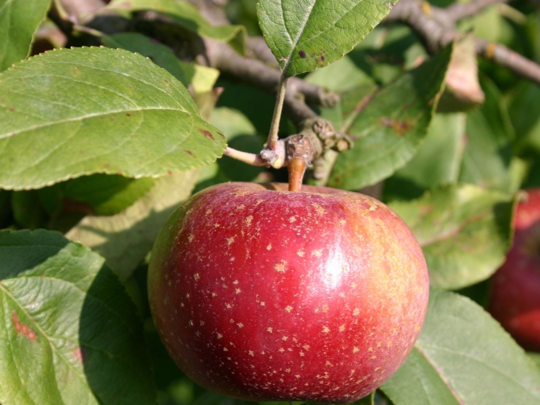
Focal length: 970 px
Nearer to camera: the green leaf at (391, 125), or the leaf midrib at (36, 326)?
=> The leaf midrib.
I need to know if the ripe apple on tree at (288, 291) is closer than 44 centimetres to the camera.
=> Yes.
How distant is the leaf midrib at (36, 326) from the green leaf at (391, 125)? Don't use digits.
=> Thirteen centimetres.
Report the point-to-point distance between point (3, 296) and the ripe apple on tree at (288, 291). Don't use digits.
=> Eight centimetres.
